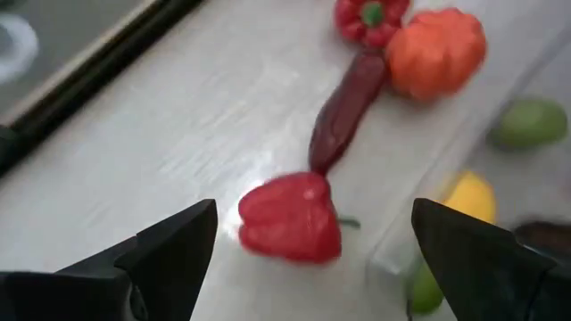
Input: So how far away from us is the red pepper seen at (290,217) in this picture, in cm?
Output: It's about 20 centimetres away.
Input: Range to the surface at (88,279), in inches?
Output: That's 2 inches.
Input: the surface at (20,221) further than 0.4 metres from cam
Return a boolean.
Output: False
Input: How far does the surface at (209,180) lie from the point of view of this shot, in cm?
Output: 26 centimetres, roughly.
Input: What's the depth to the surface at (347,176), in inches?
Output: About 11 inches.
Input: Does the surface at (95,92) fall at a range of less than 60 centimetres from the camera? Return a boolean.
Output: True
